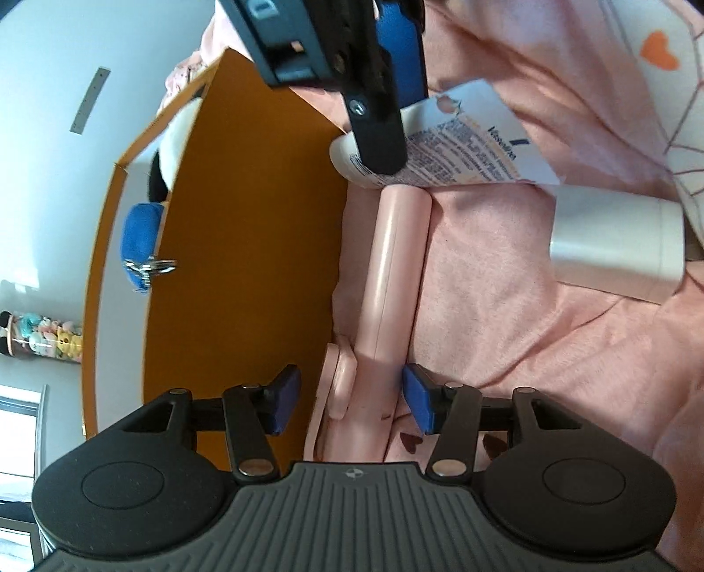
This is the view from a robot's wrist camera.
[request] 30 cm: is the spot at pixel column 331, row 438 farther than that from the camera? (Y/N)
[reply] N
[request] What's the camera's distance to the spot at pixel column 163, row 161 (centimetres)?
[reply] 12.8 cm
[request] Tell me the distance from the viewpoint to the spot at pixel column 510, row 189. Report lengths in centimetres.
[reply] 11.4 cm
